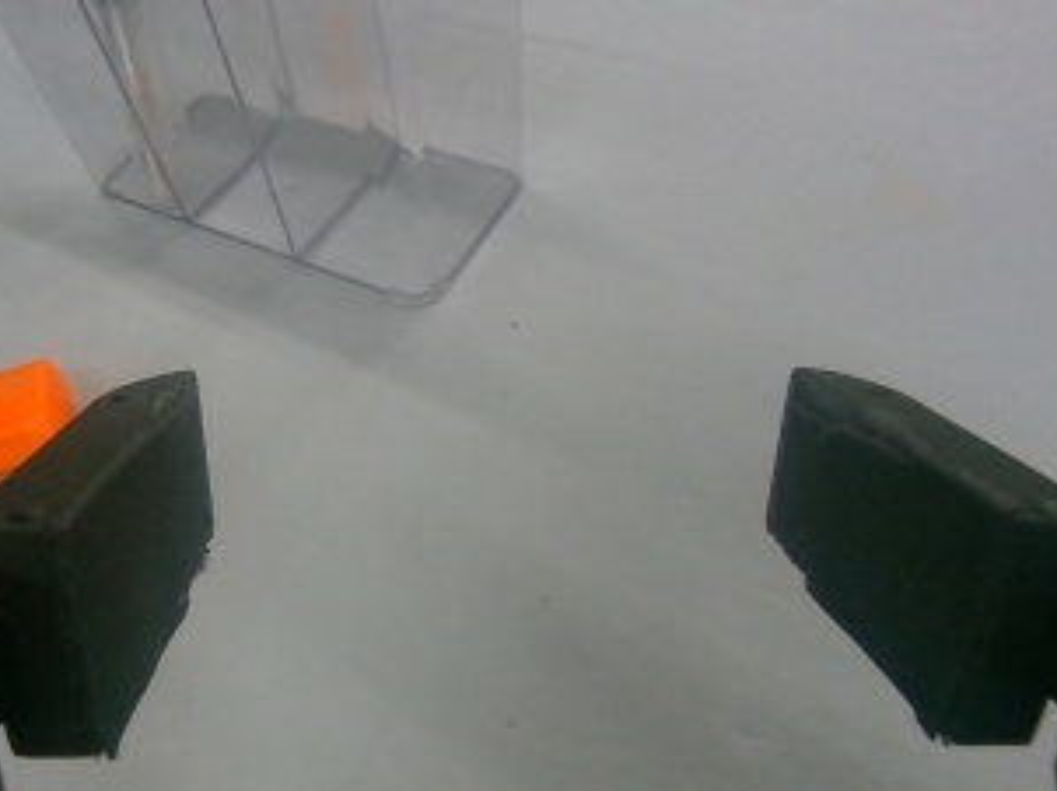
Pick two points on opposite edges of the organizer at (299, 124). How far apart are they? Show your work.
True size ≈ 13.1 cm
Opposite edges: (78, 150), (519, 150)
Size in the image = 519 - 78 = 441 px
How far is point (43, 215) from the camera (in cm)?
24.1
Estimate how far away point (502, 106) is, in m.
0.194
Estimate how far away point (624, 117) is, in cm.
23.8
